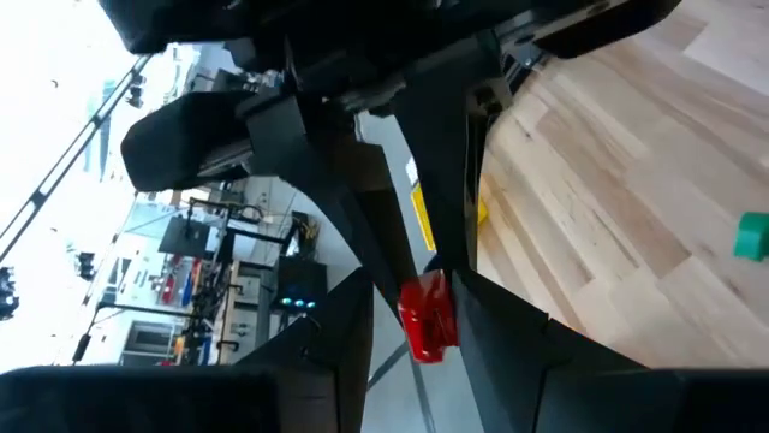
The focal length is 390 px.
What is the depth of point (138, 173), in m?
0.135
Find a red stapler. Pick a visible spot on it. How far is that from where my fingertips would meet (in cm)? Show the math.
Where the fingertips would meet: pixel (423, 288), depth ≈ 11.0 cm
Red stapler: pixel (428, 324), depth ≈ 10.9 cm
Forward = object depth − fingertip depth = 10.9 − 11.0 = -0.1 cm
Right of the fingertips ≈ 0.1 cm
Down from the fingertips ≈ 1.0 cm
Straight-line distance = √(forward² + right² + down²) = √((-0.1)² + 0.1² + 1.0²) = 1.0 cm
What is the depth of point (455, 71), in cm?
10.1
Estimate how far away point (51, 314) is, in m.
3.624
